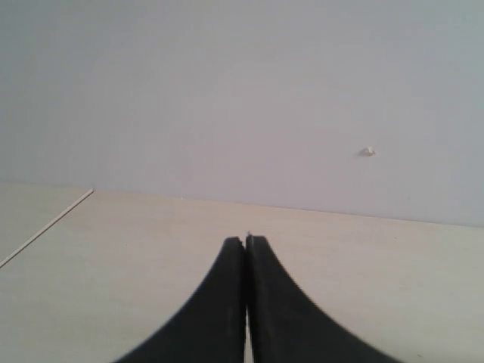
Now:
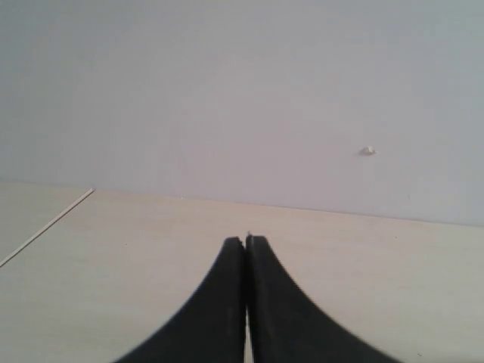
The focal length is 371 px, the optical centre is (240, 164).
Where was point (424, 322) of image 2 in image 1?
[423, 322]
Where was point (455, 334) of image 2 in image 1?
[454, 334]
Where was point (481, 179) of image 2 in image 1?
[480, 180]
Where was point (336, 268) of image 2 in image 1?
[335, 268]
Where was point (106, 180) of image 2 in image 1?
[106, 180]
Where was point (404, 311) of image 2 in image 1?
[403, 311]
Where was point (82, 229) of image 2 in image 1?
[82, 229]
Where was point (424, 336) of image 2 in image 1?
[423, 336]
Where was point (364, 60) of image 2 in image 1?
[363, 61]
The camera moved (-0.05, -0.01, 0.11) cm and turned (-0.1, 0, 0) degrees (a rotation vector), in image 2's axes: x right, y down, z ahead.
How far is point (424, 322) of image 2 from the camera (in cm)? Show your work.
Same point in image 1: (423, 322)
Lens distortion: small
Corrected for the turn = (423, 322) rotated by (0.1, 0, 0) degrees = (423, 321)
Shift in x = 423 - 424 = -1 px, too small to triangulate
Depth ≈ 44.2 cm
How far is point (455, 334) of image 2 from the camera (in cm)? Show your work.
Same point in image 1: (454, 334)
Lens distortion: small
Corrected for the turn = (454, 334) rotated by (0.1, 0, 0) degrees = (454, 333)
Shift in x = 454 - 455 = -1 px, too small to triangulate
Depth ≈ 42.5 cm
